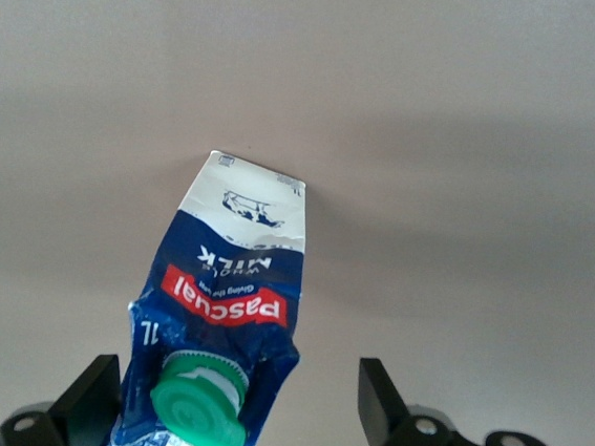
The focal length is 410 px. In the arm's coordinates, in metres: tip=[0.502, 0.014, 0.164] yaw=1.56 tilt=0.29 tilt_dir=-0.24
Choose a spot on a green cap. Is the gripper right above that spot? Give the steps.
Green cap: at (199, 408)
Where the gripper would land: (243, 367)
Gap right in the image ~ -0.010 m
Gap up in the image ~ 0.013 m, ignoring height (the point only appears below the landing spot because of the viewpoint)
Image right, in the arm's axes = (cos(yaw), sin(yaw)) = (cos(1.56), sin(1.56)) = (0.011, 1.000)
Image up, in the arm's axes = (-sin(yaw), cos(yaw)) = (-1.000, 0.011)
Move = gap right * image right + gap up * image up = -0.010 * (0.011, 1.000) + 0.013 * (-1.000, 0.011) = (-0.013, -0.010) m
New position = tip + move = (0.502, 0.014) + (-0.013, -0.010) = (0.489, 0.004) m
Distance to move = sqrt((-0.013)**2 + (-0.010)**2) = 0.016 m
Lined up (within 0.02 m)? 0.016 < 0.02, so yes
